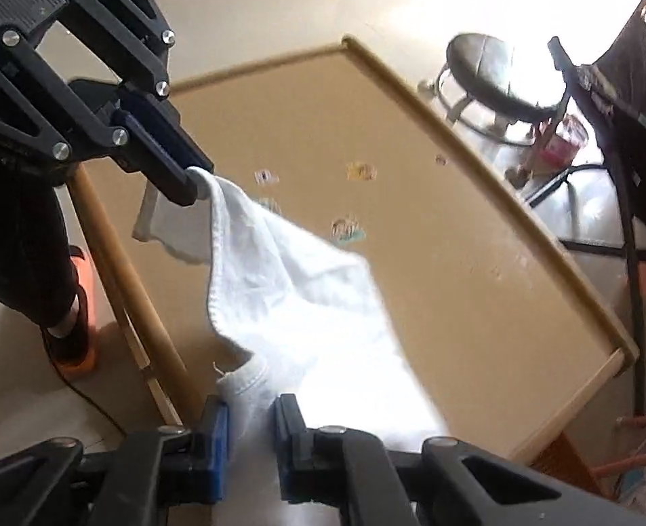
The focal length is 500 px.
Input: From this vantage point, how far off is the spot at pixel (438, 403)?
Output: 0.368 meters
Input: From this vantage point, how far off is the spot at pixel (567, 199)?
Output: 1.221 meters
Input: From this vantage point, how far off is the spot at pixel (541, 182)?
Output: 1.211 meters
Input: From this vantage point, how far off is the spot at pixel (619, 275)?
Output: 1.111 meters
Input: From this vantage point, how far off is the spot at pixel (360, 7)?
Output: 1.536 meters
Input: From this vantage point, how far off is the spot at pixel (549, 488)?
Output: 0.067 meters
